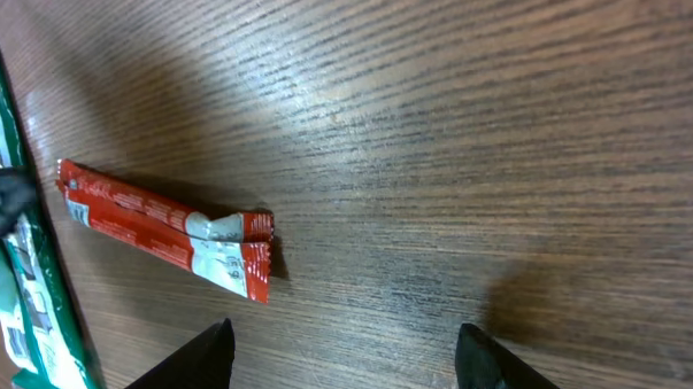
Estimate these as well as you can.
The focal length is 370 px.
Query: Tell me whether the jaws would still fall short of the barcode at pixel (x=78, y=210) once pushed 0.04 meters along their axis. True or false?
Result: true
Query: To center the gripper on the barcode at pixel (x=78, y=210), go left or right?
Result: left
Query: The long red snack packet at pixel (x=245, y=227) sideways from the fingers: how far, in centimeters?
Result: left 3.5 centimeters
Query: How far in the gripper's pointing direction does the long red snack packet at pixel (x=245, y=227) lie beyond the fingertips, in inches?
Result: approximately 1.8 inches
